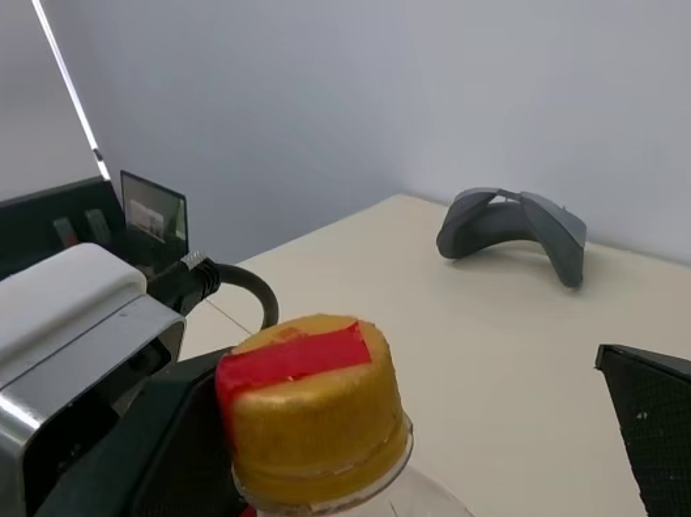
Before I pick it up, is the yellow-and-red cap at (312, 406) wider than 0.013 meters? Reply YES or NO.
YES

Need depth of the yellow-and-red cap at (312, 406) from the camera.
approximately 3 inches

